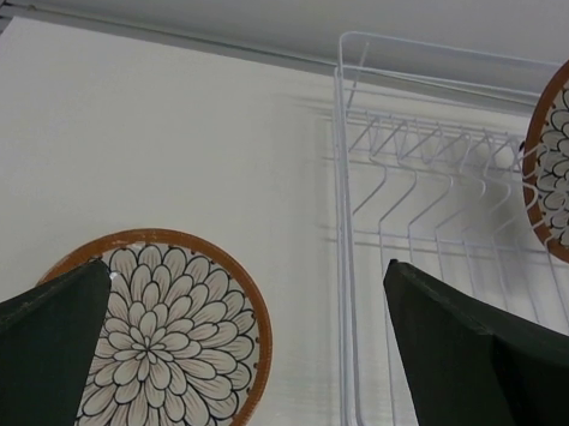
Operator: How far apart are the fingertips and the plate near (181, 364) (inches)? Roughly is fine.
Robot: Approx. 11 inches
Operator: For alignment with the rack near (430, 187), is a rightward move of the end effector required?
Robot: Yes
Operator: how much further forward from fingertips to the rack
(in inches) Roughly is fine.
Robot: Approx. 12 inches
